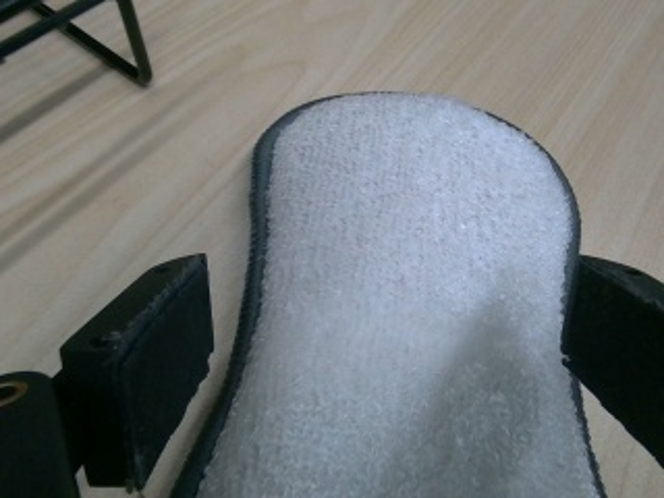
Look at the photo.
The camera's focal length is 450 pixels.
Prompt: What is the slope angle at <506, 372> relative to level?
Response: 3°

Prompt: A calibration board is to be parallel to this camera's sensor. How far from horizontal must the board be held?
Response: 26°

